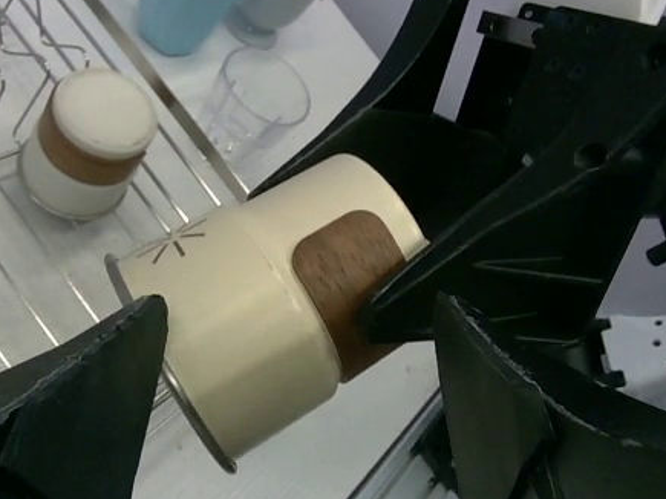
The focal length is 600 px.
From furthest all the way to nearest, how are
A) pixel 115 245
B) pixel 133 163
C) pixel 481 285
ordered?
pixel 115 245, pixel 133 163, pixel 481 285

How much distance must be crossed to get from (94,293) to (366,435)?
253 millimetres

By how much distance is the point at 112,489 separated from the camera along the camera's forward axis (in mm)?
112

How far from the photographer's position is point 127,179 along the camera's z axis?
406 mm

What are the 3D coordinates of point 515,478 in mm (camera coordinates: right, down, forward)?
(27, 34, 88)

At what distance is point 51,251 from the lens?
0.426m

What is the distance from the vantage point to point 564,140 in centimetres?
17.4

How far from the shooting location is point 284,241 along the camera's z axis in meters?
0.167

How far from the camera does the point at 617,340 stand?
477mm

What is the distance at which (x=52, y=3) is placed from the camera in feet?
1.726

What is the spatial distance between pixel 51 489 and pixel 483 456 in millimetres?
70

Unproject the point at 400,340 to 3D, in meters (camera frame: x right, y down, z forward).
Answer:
(0.019, 0.026, 0.174)

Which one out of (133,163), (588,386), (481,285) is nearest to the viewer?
(588,386)

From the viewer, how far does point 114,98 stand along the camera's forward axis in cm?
37.7

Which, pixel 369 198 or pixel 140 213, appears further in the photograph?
pixel 140 213

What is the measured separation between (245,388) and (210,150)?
0.286 meters

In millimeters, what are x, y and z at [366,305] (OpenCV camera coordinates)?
(9, 15, 166)

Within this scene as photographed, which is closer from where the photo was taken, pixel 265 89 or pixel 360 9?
pixel 265 89

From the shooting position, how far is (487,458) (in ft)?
0.337

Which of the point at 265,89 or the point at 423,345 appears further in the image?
the point at 423,345

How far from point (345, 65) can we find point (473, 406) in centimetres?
68.6

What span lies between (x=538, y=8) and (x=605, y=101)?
69mm

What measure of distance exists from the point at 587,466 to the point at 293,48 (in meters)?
0.688
